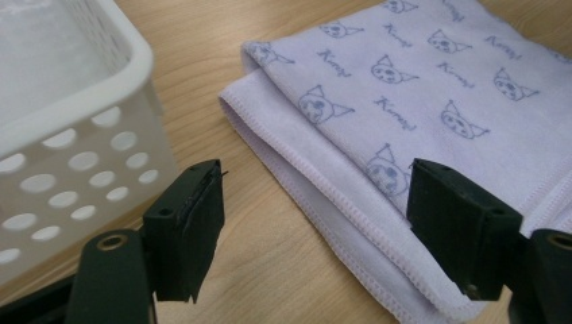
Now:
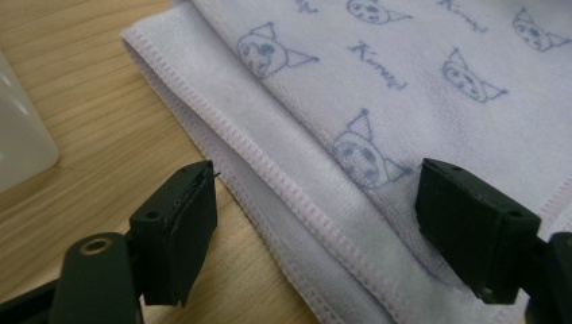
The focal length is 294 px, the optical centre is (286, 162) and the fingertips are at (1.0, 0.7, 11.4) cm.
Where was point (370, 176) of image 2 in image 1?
[389, 187]
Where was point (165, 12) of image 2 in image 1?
[245, 77]
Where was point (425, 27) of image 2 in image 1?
[428, 85]
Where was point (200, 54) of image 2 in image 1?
[269, 106]
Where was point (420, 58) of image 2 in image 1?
[425, 108]
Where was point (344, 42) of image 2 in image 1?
[371, 97]
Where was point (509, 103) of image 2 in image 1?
[490, 139]
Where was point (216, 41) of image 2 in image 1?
[280, 97]
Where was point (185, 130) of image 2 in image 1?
[259, 158]
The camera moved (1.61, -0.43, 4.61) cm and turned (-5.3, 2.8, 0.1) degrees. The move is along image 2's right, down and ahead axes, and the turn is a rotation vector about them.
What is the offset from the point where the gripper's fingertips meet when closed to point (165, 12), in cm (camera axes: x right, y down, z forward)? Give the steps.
Match in image 1: (245, 77)
Lens distortion: small
Corrected for the turn = (245, 77) rotated by (5.3, -2.8, -0.1) degrees = (228, 46)
Disparity in x = 228 - 165 = 63 px
Pixels from centre = 228 - 286 = -58 px
Depth = (focal length * move right - pixels from centre * move ahead) / disparity = (294 * 1.61 - (-58) * 4.61) / 63 = (473.34 - (-267.38)) / 63 = 740.72 / 63 = 11.8 cm
Right of the camera = (x - centre x) * depth / focal length = (165 - 286) * 11.8 / 294 = -4.9 cm
Down from the camera = (y - centre y) * depth / focal length = (12 - 162) * 11.8 / 294 = -6.0 cm
Offset = (right, down, depth) - fingertips = (-4.9, -6.0, 11.8) - (1.0, 0.7, 11.4) = (-5.9, -6.7, 0.4) cm
Is that point where the fingertips would close? no
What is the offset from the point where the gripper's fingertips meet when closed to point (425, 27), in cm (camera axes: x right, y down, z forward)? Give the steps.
Match in image 1: (428, 85)
Lens distortion: small
Corrected for the turn = (428, 85) rotated by (5.3, -2.8, -0.1) degrees = (414, 57)
Disparity in y = 57 - 27 = 30 px
Pixels from centre = 57 - 162 = -105 px
Depth = (focal length * move down - pixels from centre * move ahead) / disparity = (294 * (-0.43) - (-105) * 4.61) / 30 = (-126.42 - (-484.05)) / 30 = 357.63 / 30 = 11.9 cm
Right of the camera = (x - centre x) * depth / focal length = (425 - 286) * 11.9 / 294 = 5.6 cm
Down from the camera = (y - centre y) * depth / focal length = (27 - 162) * 11.9 / 294 = -5.5 cm
Offset = (right, down, depth) - fingertips = (5.6, -5.5, 11.9) - (1.0, 0.7, 11.4) = (4.6, -6.2, 0.5) cm
Is that point where the fingertips would close? no
